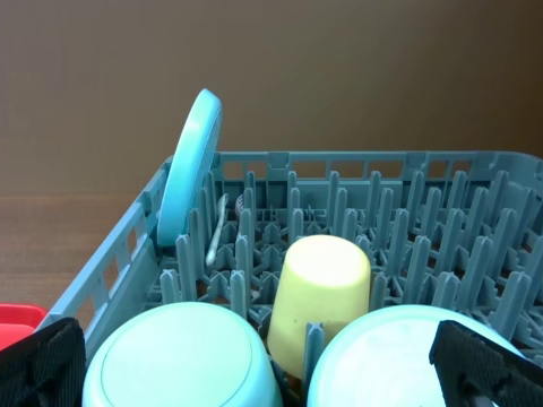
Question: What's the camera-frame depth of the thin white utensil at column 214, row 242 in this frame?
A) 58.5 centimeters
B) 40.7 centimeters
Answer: B)

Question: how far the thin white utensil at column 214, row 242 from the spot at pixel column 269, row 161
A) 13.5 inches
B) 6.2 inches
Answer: B)

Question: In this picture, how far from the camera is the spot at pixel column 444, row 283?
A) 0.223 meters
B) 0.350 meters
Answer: B)

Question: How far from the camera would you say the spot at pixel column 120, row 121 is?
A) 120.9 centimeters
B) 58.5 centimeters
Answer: B)

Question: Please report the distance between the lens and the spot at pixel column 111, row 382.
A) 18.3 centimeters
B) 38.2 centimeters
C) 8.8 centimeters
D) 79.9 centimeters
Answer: A)

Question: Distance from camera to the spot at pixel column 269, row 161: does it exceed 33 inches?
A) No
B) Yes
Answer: A)

